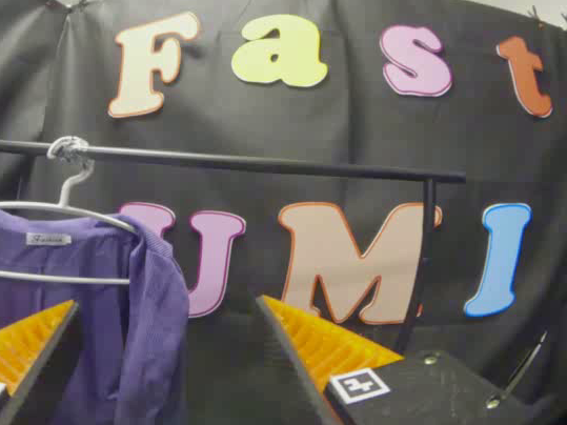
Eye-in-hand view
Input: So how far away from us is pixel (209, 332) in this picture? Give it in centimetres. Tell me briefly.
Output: 74.0 centimeters or so.
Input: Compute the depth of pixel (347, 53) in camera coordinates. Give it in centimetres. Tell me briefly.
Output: The camera is 80.6 centimeters from pixel (347, 53).
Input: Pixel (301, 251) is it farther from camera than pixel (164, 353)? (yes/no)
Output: yes
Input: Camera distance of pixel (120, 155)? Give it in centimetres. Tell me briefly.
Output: Estimated at 36.0 centimeters.
